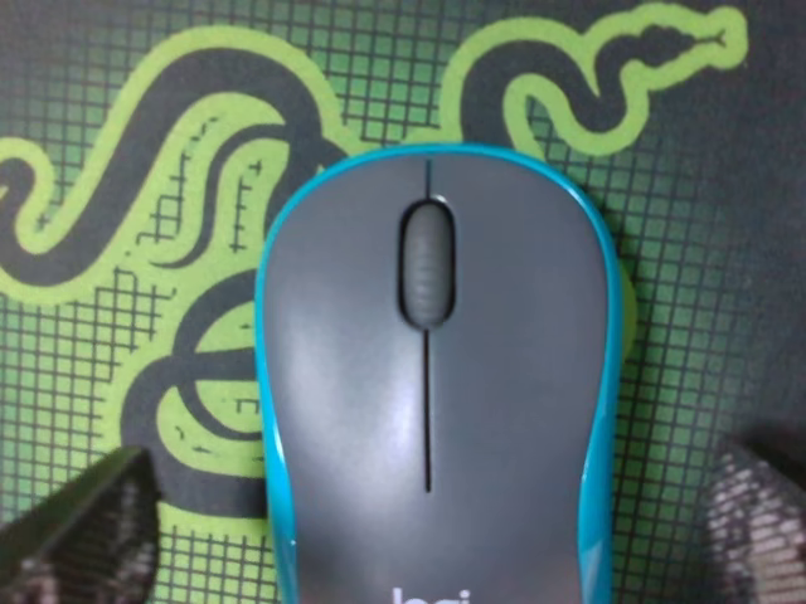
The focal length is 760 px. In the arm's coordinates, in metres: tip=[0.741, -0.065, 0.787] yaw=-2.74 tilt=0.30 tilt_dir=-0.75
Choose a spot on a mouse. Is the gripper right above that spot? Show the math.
Mouse: at (437, 290)
Spot straight below the gripper: (421, 494)
Gap right in the picture ≈ 0.002 m
Gap up in the picture ≈ 0.032 m
Picture right, in the arm's axes = (cos(yaw), sin(yaw)) = (cos(-2.74), sin(-2.74)) = (-0.920, -0.391)
Picture up, in the arm's axes = (-sin(yaw), cos(yaw)) = (0.391, -0.920)
Move = gap right × picture right + gap up × picture up = 0.002 × (-0.920, -0.391) + 0.032 × (0.391, -0.920) = (0.011, -0.030) m
Target = tip + move = (0.741, -0.065) + (0.011, -0.030) = (0.752, -0.095) m
Length of the move = √(0.011² + (-0.030)²) = 0.032 m
Lined up (within 0.02 m)? 0.032 ≥ 0.02, so no
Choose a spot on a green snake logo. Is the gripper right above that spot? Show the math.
Green snake logo: at (249, 125)
Spot straight below the gripper: (421, 494)
Gap right in the picture ≈ -0.036 m
Gap up in the picture ≈ 0.060 m
Picture right, in the arm's axes = (cos(yaw), sin(yaw)) = (cos(-2.74), sin(-2.74)) = (-0.920, -0.391)
Picture up, in the arm's axes = (-sin(yaw), cos(yaw)) = (0.391, -0.920)
Move = gap right × picture right + gap up × picture up = -0.036 × (-0.920, -0.391) + 0.060 × (0.391, -0.920) = (0.057, -0.041) m
Target = tip + move = (0.741, -0.065) + (0.057, -0.041) = (0.798, -0.106) m
Length of the move = √(0.057² + (-0.041)²) = 0.070 m
Lined up (within 0.02 m)? 0.070 ≥ 0.02, so no
